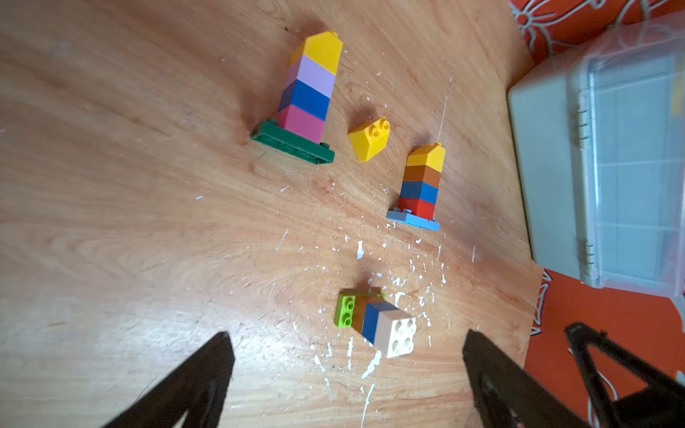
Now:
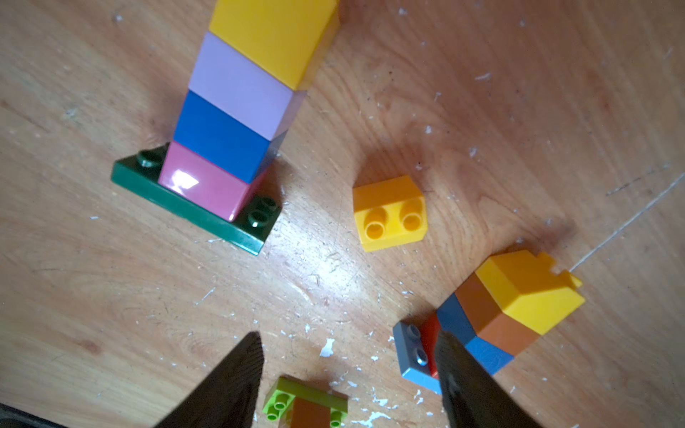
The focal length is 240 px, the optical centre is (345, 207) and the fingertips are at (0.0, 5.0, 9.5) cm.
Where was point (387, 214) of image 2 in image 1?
[375, 127]
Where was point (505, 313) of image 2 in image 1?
[427, 165]
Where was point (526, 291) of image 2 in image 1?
[428, 152]
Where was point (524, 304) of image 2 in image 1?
[430, 157]
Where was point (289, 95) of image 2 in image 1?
[333, 77]
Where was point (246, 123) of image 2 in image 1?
[319, 91]
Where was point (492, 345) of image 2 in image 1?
[429, 185]
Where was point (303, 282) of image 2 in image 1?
[337, 202]
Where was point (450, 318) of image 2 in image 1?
[407, 191]
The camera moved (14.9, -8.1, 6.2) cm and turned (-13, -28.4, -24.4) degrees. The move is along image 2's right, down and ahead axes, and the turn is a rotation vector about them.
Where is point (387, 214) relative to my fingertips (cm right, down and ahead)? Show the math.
In image 1: (375, 127)
Lens distortion: small
With the camera's turn undone = (375, 127) rotated by (13, 28.4, 24.4) degrees = (590, 88)
Shift in x = 590 - 387 = 203 px
Pixels from centre = 590 - 345 = 245 px
Depth = (focal length * move right - pixels from centre * move ahead) / shift = (240 * 14.9 - 245 * 6.2) / 203 = (3576 - 1519) / 203 = 2057 / 203 = 10.1 cm
Right of the camera = (x - centre x) * depth / focal length = (387 - 345) * 10.1 / 240 = 1.8 cm
Down from the camera = (y - centre y) * depth / focal length = (214 - 207) * 10.1 / 240 = 0.3 cm
Offset = (right, down, depth) - fingertips = (1.8, 0.3, 10.1) - (0.0, 5.0, 9.5) = (1.8, -4.7, 0.6) cm
Between the fingers? no
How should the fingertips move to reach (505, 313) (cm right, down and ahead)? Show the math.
In image 1: (427, 165)
Lens distortion: small, but non-square pixels can throw off triangulation
Depth: about 12.8 cm
Right of the camera: about 8.5 cm
Down from the camera: about 5.3 cm
Offset = (right, down, depth) - fingertips = (8.5, 5.3, 12.8) - (0.0, 5.0, 9.5) = (8.5, 0.3, 3.3) cm
Between the fingers? no
